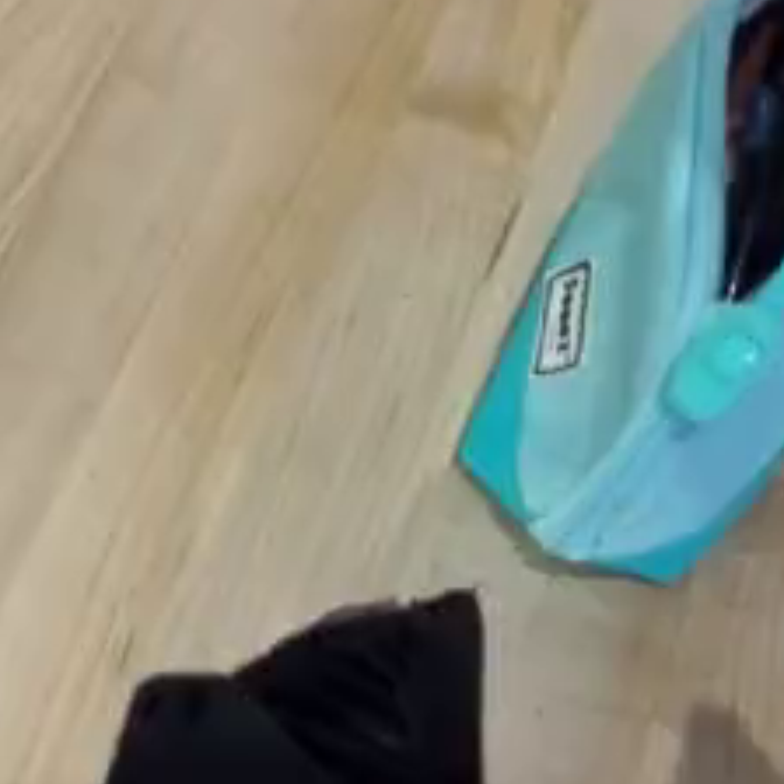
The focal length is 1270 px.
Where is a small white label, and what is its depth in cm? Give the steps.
Pixel: (565, 302)
Opposite edges: (556, 371), (571, 268)
Size in the image = √((571 - 556)² + (371 - 268)²) = 104 px
Physical size ≈ 3.1 cm
Distance from the camera = focal length × physical size / size in the image = 1270 × 3.1 / 104 = 37.9 cm
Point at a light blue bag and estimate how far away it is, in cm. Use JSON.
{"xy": [659, 383], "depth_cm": 30.6}
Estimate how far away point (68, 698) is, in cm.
34.7
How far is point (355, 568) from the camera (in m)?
0.371
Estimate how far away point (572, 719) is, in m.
0.368
